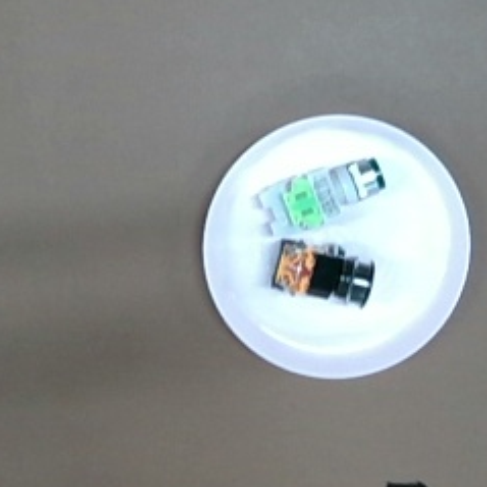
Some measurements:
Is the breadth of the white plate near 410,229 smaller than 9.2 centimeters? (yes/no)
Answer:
No.
